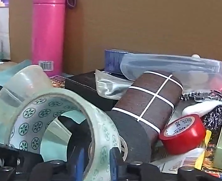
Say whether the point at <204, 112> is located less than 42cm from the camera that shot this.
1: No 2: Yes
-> 2: Yes
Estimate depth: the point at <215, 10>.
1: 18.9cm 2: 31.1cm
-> 2: 31.1cm
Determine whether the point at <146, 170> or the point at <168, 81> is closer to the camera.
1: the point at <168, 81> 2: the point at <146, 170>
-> 2: the point at <146, 170>
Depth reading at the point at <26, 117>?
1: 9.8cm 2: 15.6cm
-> 2: 15.6cm
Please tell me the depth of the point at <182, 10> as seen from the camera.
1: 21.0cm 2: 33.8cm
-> 2: 33.8cm
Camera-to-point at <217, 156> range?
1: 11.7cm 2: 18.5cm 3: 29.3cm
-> 2: 18.5cm
